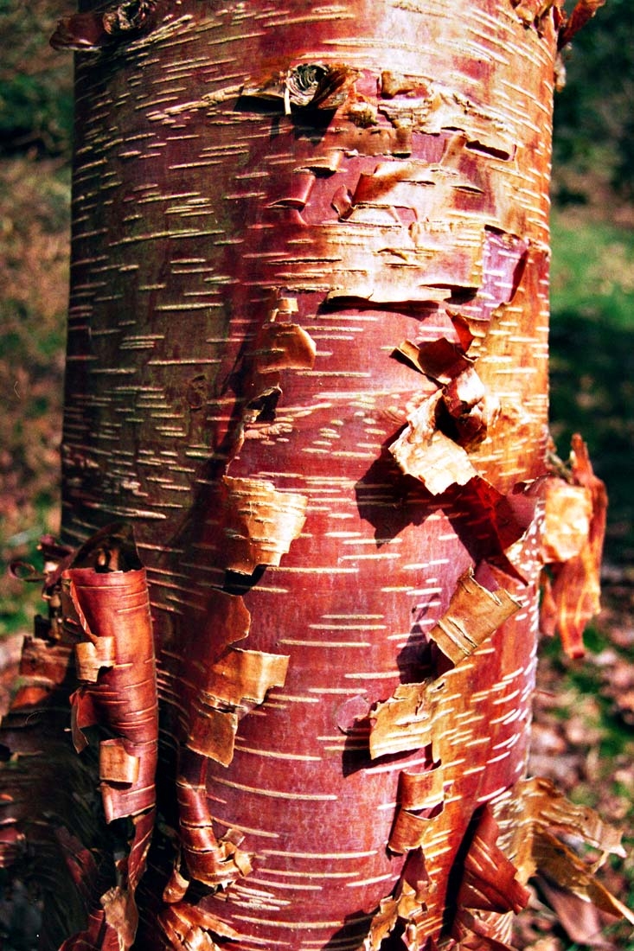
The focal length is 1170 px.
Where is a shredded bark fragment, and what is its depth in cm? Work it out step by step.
Pixel: (115, 680)
Edge pixels: (102, 571), (132, 813)
Size in the image = sqrt((132 - 102)^2 + (813 - 571)^2) = 244 px
Physical size: about 11.0 cm
Distance from the camera = focal length * physical size / size in the image = 1170 * 11.0 / 244 = 52.7 cm
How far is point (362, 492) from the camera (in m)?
0.495
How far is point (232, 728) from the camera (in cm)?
50.2
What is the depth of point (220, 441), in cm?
51.2
